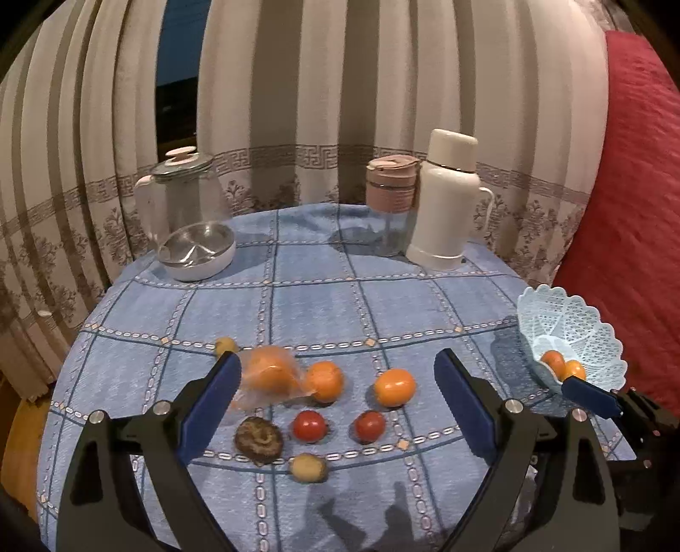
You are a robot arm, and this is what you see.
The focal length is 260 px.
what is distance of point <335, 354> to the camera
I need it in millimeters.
About 286mm.
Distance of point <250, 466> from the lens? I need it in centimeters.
Depth: 17.2cm.
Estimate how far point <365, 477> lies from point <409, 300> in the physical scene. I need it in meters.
roughly 0.251m
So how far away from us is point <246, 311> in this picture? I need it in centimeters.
I'd estimate 33.1cm.
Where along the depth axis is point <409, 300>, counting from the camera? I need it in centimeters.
Somewhere near 36.8cm.
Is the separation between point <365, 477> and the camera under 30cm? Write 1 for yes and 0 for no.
1
